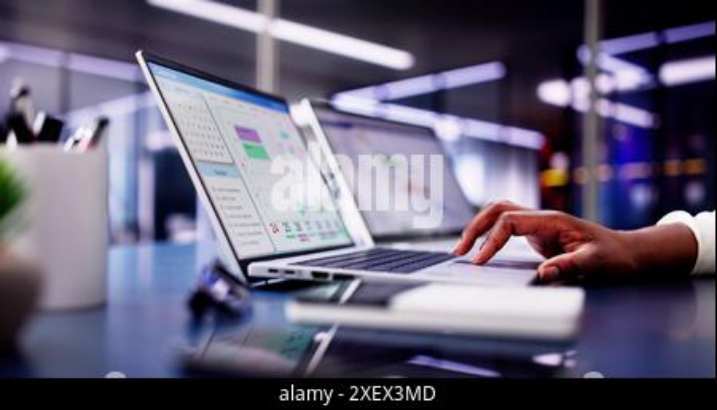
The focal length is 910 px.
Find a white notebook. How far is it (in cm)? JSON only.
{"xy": [451, 310], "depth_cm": 57.4}
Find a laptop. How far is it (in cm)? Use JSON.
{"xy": [262, 198], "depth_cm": 84.7}
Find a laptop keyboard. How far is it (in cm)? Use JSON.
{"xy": [381, 260], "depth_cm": 82.0}
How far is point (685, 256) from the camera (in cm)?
84.6
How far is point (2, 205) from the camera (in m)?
0.556
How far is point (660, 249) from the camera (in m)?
0.836
